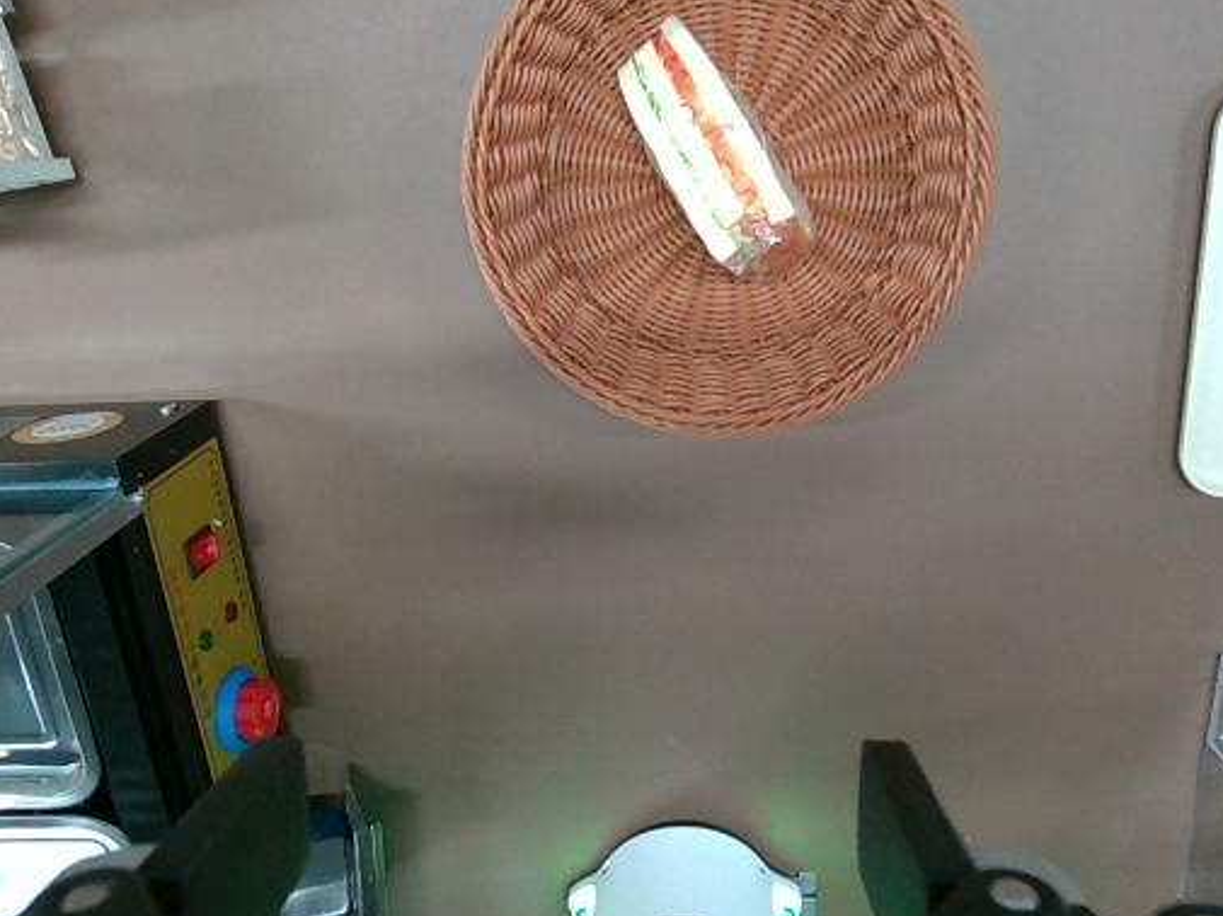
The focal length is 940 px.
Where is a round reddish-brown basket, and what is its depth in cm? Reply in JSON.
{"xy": [824, 18], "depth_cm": 52.1}
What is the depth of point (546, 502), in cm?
64.9
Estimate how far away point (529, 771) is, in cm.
72.8
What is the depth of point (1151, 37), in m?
0.533
